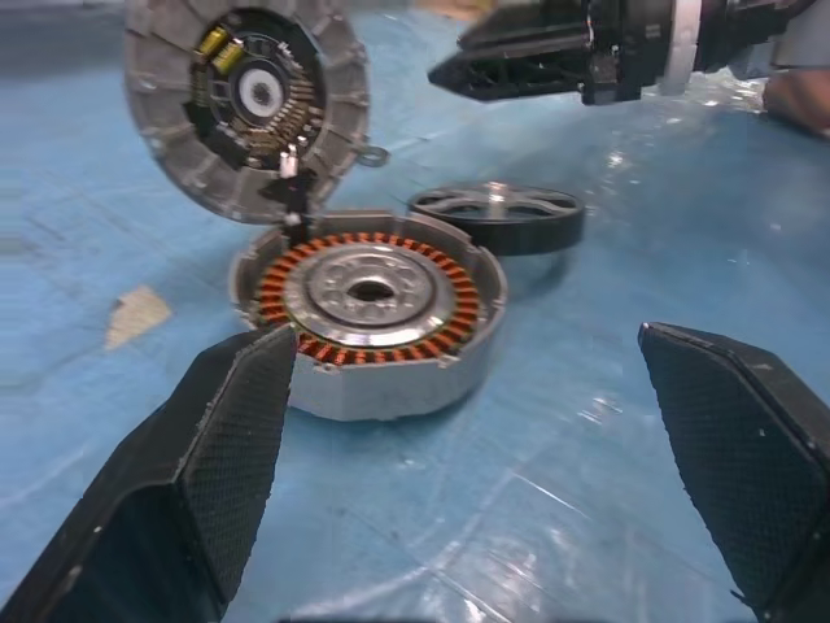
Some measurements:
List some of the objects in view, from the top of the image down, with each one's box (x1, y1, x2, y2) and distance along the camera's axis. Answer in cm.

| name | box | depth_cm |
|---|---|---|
| gray round motor cover | [126, 0, 368, 223] | 15.5 |
| gray motor stator housing | [230, 210, 507, 421] | 15.1 |

